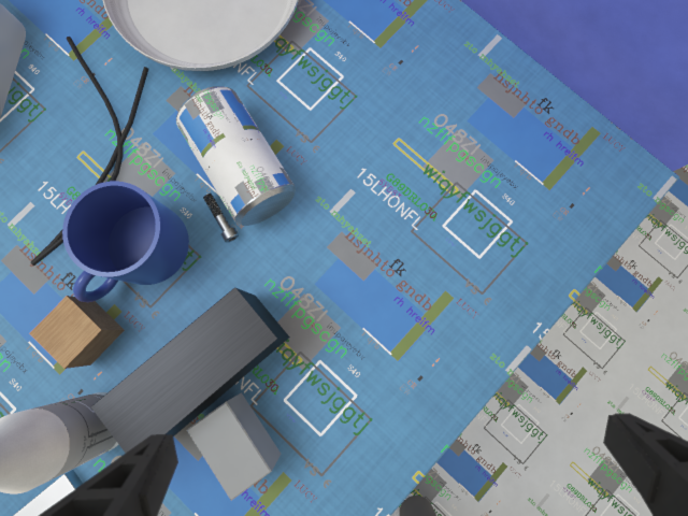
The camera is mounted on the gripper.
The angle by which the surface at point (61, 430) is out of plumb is 0 degrees.
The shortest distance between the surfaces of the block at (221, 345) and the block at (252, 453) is 0.7 cm.
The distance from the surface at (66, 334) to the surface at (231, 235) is 17.1 cm.
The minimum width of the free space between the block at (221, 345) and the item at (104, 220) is 6.9 cm.
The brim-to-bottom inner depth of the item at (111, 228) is 7.3 cm.
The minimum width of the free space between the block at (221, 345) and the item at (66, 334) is 5.3 cm.
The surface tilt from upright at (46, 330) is 90 degrees.
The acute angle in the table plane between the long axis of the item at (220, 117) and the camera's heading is 29 degrees.
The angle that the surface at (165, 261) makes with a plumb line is 0 degrees.
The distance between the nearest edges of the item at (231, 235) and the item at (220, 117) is 1.2 cm.
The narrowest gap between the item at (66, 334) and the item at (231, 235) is 13.1 cm.
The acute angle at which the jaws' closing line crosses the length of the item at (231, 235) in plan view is 61 degrees.
